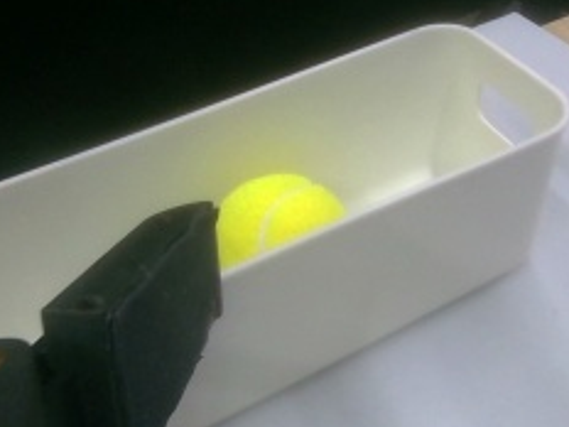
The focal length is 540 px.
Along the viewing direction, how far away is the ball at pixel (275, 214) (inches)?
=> 9.3 in
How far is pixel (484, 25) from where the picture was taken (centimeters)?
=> 42.3 cm
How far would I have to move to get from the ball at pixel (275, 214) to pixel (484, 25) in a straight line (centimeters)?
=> 29.9 cm
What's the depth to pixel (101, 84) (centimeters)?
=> 113.1 cm
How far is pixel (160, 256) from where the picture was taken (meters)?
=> 0.080 m
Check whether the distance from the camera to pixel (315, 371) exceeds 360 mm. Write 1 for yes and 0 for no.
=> 0
